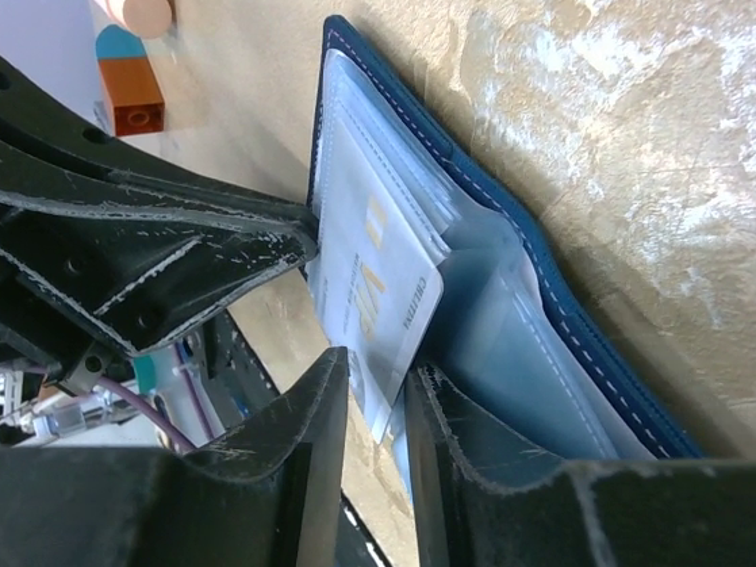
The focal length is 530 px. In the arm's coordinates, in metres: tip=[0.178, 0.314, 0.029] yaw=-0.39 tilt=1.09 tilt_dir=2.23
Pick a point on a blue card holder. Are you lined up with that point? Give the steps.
Blue card holder: pixel (634, 405)
Where the gripper would land if it went straight down: (373, 358)
Offset right in the picture ≈ 0.070 m
Offset up in the picture ≈ 0.024 m, after correcting for the viewing angle (in raw pixels, the point is below the landing spot)
Picture right, in the arm's axes = (cos(yaw), sin(yaw)) = (cos(-0.39), sin(-0.39)) = (0.925, -0.380)
Picture up, in the arm's axes = (-sin(yaw), cos(yaw)) = (0.380, 0.925)
Move = offset right × picture right + offset up × picture up = 0.070 × (0.925, -0.380) + 0.024 × (0.380, 0.925) = (0.074, -0.004) m
Target = tip + move = (0.178, 0.314) + (0.074, -0.004) = (0.252, 0.310) m
Distance to move = √(0.074² + (-0.004)²) = 0.074 m
Lined up (within 0.02 m)? 0.074 ≥ 0.02, so no
